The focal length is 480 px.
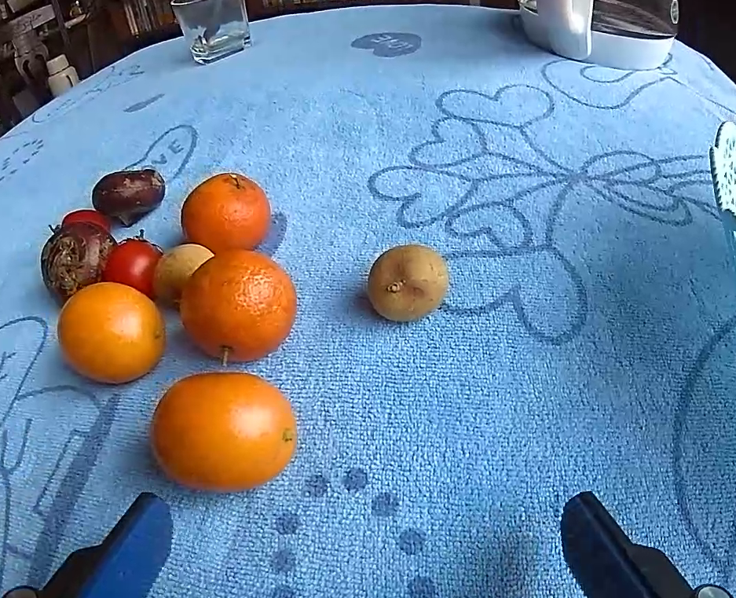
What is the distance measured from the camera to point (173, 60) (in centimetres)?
45.6

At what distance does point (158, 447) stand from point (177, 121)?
0.275m

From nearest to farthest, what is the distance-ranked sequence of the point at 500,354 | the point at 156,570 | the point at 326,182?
the point at 156,570
the point at 500,354
the point at 326,182

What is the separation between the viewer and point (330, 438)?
0.463 ft

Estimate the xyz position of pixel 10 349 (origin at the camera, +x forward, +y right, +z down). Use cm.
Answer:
(18.4, -17.1, 1.8)

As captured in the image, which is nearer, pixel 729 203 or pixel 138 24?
pixel 729 203

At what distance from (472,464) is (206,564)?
0.267 feet

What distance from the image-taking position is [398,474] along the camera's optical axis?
0.428 ft

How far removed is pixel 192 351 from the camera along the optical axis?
0.170 m

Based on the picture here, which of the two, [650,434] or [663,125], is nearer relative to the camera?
[650,434]

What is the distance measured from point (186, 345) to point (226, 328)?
3.7 cm

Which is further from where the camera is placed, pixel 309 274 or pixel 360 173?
pixel 360 173

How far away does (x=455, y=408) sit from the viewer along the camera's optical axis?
144mm

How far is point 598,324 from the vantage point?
0.159m

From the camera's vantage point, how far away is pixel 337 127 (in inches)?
10.90

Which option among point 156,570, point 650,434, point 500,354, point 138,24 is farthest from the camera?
point 138,24

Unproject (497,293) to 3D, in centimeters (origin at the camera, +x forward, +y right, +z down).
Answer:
(17.4, 4.8, -0.3)

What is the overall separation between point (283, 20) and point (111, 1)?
2075 millimetres

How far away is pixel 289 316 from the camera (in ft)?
0.510

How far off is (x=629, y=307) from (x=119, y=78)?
20.69 inches

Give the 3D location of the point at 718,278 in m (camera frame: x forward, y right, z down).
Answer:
(0.170, 0.152, -0.014)

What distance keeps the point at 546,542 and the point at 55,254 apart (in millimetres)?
224

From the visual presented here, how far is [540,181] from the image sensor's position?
0.722 feet
